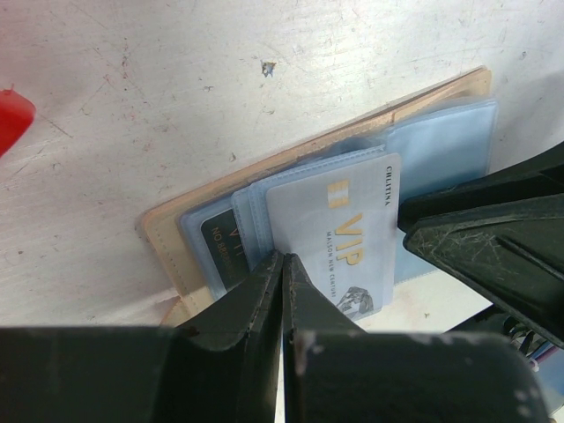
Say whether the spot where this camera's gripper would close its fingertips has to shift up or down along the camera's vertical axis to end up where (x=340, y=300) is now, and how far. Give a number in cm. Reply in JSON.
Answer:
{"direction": "down", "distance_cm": 2.4}

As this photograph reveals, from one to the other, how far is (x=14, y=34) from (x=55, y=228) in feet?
0.175

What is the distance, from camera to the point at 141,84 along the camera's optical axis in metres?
0.108

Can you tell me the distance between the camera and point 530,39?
0.171 meters

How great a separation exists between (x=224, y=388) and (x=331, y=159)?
105 millimetres

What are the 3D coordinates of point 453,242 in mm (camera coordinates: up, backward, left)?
(-12, -148, -68)

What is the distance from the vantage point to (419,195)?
17.2cm

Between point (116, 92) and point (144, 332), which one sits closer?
point (144, 332)

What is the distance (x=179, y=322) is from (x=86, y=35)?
10.6 cm

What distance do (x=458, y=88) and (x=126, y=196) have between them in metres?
0.141

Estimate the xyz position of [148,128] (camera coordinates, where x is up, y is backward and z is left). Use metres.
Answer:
(0.025, -0.114, 0.039)

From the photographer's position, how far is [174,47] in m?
0.107

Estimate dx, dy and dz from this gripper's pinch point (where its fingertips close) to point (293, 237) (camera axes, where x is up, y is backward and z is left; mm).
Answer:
(9, -1, -4)

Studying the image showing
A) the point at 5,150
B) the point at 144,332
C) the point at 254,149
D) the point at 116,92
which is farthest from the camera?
the point at 254,149

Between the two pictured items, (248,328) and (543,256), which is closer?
(248,328)

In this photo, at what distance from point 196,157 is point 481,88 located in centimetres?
13.2

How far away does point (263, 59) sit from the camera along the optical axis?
0.393 ft

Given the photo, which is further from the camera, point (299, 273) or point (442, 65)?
point (442, 65)

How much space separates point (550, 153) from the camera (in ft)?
0.541

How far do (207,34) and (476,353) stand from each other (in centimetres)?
10.6

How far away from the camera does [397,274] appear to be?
202mm

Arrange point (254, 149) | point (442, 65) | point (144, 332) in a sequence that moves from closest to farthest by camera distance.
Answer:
point (144, 332)
point (254, 149)
point (442, 65)

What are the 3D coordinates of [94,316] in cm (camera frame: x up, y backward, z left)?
(-3.8, -13.8, 6.7)

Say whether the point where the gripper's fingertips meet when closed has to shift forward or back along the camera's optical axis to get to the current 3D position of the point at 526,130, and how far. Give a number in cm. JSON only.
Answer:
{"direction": "forward", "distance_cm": 5.8}

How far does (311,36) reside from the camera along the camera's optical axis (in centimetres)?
12.3

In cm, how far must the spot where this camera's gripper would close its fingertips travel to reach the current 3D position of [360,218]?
3.7

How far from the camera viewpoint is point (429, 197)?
0.548 feet
